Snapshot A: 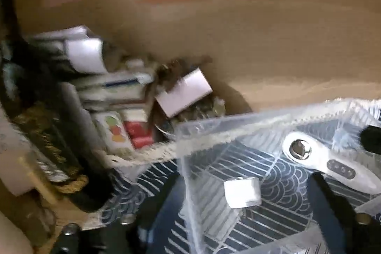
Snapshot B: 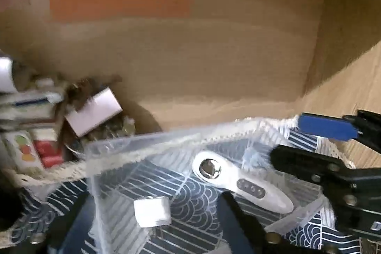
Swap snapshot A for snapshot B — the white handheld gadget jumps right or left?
left
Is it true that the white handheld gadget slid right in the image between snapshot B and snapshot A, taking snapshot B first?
yes
